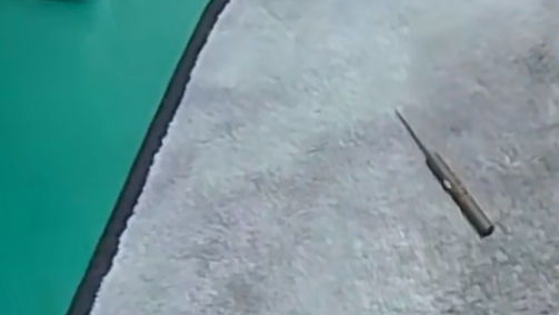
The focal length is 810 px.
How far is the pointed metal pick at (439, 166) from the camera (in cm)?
28.6
